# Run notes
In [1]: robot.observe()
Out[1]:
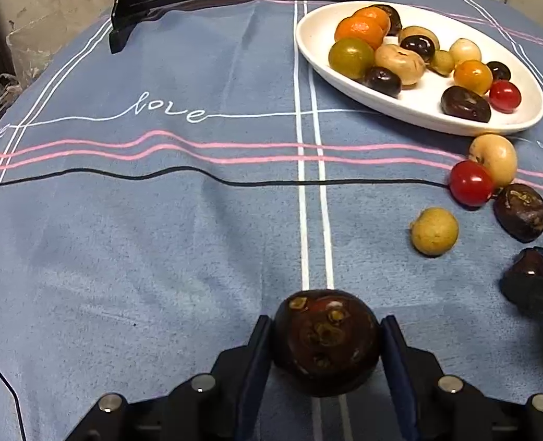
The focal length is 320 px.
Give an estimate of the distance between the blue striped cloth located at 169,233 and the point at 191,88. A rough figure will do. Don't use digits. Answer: one hundred fifty millimetres
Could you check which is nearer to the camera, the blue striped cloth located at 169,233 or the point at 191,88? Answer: the blue striped cloth located at 169,233
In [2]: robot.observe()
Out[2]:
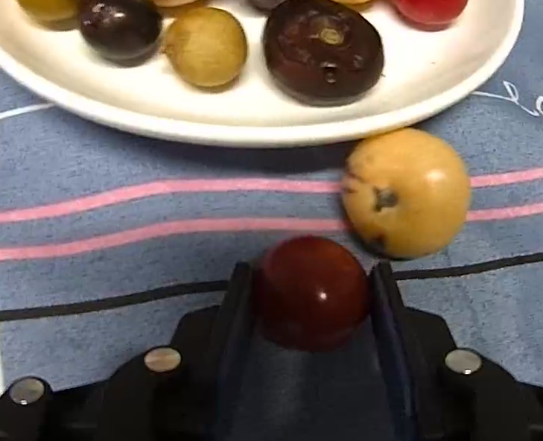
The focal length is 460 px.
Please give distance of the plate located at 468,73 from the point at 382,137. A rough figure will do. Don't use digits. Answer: forty-three millimetres
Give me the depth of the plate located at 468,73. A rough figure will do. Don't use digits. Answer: one hundred thirty-nine millimetres
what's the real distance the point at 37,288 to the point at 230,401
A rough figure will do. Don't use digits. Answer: seventy-eight millimetres
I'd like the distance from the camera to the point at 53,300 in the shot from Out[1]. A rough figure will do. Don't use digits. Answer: one hundred sixty-six millimetres
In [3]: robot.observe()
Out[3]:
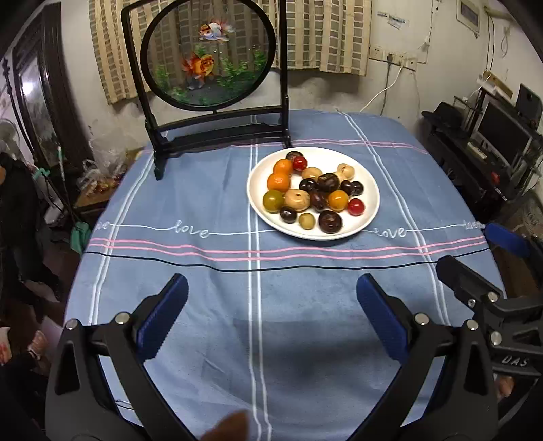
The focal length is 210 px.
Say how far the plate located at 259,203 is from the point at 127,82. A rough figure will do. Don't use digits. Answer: one thousand eighty millimetres
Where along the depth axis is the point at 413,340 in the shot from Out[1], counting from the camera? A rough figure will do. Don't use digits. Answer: one hundred forty-five millimetres
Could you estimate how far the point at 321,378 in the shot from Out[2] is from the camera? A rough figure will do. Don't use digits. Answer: one hundred thirty-two millimetres
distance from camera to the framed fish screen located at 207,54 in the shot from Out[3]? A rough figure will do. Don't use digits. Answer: three hundred thirty-six millimetres
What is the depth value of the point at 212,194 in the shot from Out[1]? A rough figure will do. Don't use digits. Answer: one hundred ninety-nine millimetres
